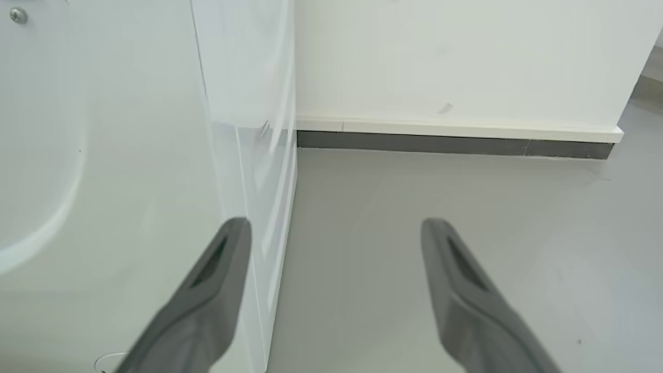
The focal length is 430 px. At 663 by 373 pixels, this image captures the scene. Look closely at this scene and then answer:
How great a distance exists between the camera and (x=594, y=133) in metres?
0.91

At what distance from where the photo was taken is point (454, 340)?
8.6cm

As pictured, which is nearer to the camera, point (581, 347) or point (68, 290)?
point (68, 290)

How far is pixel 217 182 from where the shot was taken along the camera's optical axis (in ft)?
0.93

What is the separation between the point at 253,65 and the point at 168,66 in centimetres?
15.4

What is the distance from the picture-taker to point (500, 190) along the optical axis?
2.886 ft

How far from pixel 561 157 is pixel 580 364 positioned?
522mm

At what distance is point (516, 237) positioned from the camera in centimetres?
77.6

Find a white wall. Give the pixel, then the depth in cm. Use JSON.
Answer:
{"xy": [472, 8], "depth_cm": 78.7}

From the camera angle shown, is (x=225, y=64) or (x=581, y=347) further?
(x=581, y=347)

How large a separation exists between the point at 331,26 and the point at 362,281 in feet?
1.57

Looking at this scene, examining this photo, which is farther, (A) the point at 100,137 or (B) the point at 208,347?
(A) the point at 100,137

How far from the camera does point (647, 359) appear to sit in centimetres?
59.2

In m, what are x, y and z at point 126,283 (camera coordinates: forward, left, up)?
(0.350, 0.171, -0.080)

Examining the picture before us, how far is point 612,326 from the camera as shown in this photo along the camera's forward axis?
24.97 inches

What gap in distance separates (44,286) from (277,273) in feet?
1.04

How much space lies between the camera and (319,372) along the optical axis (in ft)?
1.84

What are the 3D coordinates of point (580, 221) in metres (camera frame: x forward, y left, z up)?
(0.816, -0.472, -0.066)
